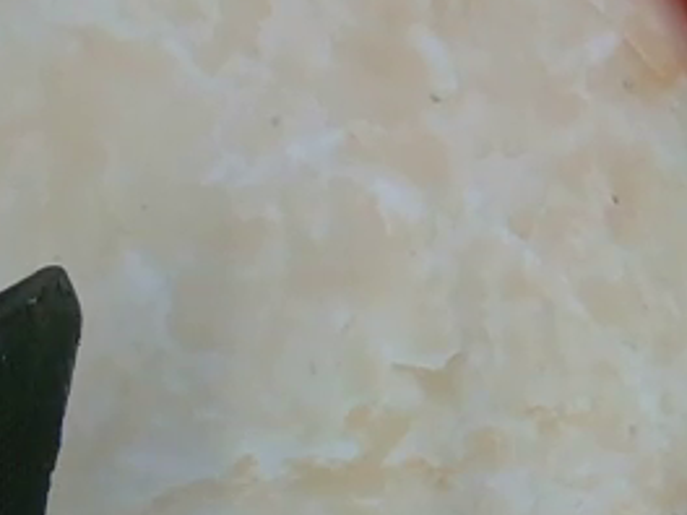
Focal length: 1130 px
Is point (68, 92) more than 10 centimetres from where the picture was taken? Answer: Yes
How much depth separates point (42, 339) from point (269, 29)? Answer: 20.3 centimetres
What's the camera depth reading for point (469, 35)? Answer: 38.6 centimetres
Estimate the camera's range to point (386, 61). Answer: 36.1 centimetres
the depth at point (402, 42)? Answer: 36.8 centimetres
Estimate the camera's range to point (334, 271). Answer: 32.8 centimetres
